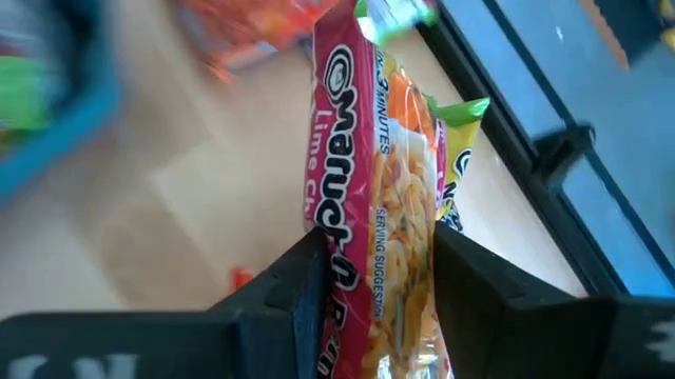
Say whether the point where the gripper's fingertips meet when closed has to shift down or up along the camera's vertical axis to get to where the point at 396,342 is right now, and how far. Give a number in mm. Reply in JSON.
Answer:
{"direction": "down", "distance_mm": 22}

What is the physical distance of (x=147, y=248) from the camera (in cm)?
19.0

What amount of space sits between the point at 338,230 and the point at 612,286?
0.31m

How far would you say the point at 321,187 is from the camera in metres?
0.10

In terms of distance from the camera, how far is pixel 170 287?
0.19m

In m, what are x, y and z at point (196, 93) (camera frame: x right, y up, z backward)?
(-0.090, 0.062, -0.217)

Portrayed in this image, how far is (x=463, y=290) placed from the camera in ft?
0.25

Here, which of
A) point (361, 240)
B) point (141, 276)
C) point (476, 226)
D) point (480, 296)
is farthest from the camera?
point (476, 226)

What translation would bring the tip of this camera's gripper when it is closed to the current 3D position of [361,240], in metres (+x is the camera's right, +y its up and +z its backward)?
(-0.004, 0.005, 0.020)

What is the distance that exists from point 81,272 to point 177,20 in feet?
0.54

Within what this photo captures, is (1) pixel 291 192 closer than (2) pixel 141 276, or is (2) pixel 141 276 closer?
(2) pixel 141 276

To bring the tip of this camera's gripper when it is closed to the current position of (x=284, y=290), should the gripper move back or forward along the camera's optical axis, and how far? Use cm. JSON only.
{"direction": "back", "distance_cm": 4.3}

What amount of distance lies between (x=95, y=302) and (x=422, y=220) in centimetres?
17.8

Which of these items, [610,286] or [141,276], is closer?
[141,276]

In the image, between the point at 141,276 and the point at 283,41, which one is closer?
the point at 141,276

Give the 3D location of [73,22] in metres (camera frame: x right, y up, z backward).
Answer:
(-0.158, 0.100, -0.204)

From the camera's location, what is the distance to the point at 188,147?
8.21 inches

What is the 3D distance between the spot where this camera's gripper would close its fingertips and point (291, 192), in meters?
0.12

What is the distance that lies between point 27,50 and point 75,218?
102 millimetres

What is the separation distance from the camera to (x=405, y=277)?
0.09m

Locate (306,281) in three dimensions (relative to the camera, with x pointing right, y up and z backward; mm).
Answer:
(-6, -19, -71)

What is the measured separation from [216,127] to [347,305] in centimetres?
16.4

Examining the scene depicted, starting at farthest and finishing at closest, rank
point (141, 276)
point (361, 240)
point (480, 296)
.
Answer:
point (141, 276)
point (361, 240)
point (480, 296)

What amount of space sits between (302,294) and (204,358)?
0.099 ft

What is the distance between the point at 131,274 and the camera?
0.607 feet

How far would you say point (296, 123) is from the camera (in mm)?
233

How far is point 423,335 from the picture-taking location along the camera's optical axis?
9.6 cm
